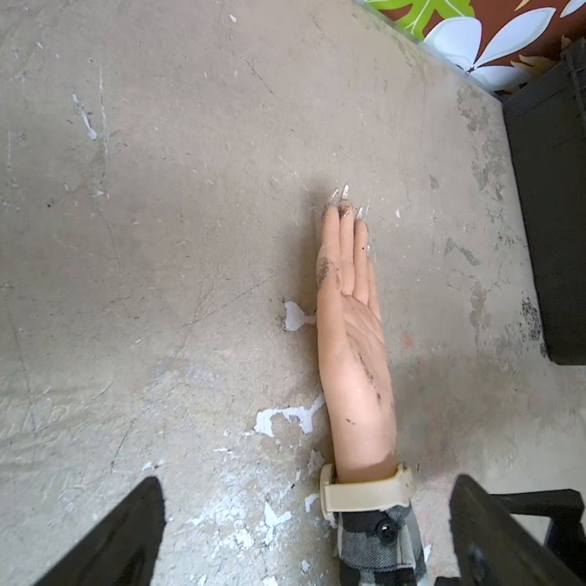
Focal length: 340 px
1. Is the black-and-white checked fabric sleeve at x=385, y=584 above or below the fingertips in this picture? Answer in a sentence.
The black-and-white checked fabric sleeve at x=385, y=584 appears below the fingertips in the picture.
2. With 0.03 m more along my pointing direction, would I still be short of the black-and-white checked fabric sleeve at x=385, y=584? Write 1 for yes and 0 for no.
1
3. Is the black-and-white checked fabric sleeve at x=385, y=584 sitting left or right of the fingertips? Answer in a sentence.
From the hand's current position, the black-and-white checked fabric sleeve at x=385, y=584 is to the right.
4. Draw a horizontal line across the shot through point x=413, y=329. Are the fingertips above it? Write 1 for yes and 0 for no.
0.
